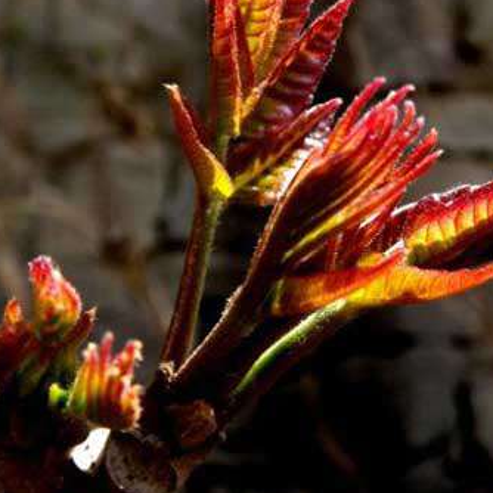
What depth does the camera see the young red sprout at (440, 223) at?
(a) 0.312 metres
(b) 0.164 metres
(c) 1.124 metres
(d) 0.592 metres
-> b
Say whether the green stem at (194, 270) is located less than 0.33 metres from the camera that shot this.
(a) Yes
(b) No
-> a
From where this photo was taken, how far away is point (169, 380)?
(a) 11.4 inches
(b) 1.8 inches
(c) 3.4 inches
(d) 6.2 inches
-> d
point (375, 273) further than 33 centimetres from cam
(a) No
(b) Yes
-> a
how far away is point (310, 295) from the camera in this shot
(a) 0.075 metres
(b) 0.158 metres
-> b
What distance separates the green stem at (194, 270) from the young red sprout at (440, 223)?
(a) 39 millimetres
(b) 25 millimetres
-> b
